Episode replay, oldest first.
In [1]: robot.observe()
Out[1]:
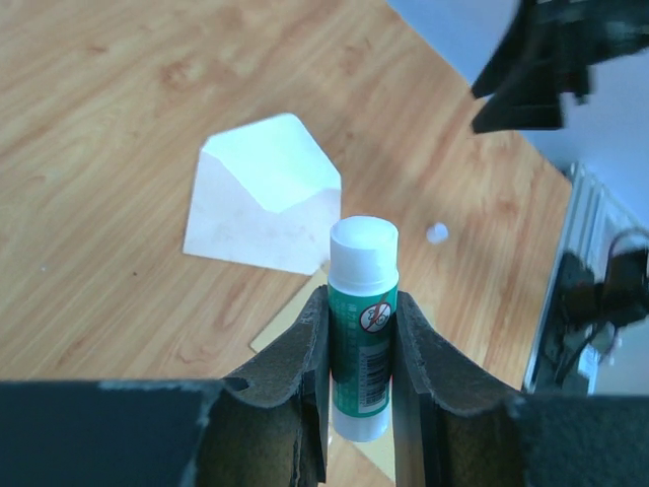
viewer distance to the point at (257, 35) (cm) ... 54.3
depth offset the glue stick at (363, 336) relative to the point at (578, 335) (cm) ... -49.4
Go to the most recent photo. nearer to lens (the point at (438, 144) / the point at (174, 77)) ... point at (174, 77)
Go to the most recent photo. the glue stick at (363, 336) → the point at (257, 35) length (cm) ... 51.6
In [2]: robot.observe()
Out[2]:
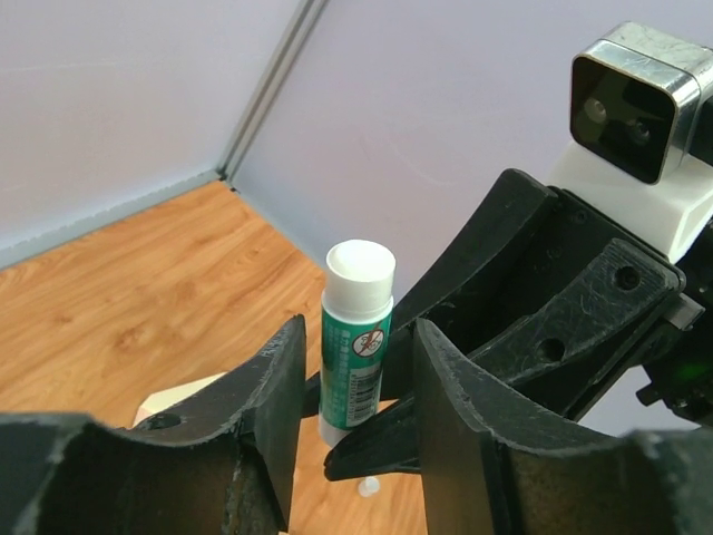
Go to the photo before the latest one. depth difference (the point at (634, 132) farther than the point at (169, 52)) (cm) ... 21.2
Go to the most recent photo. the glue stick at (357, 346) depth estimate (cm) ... 13.6
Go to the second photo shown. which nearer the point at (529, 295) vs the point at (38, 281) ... point at (529, 295)
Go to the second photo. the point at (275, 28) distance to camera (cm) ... 74.9
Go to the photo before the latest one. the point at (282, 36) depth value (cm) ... 56.0
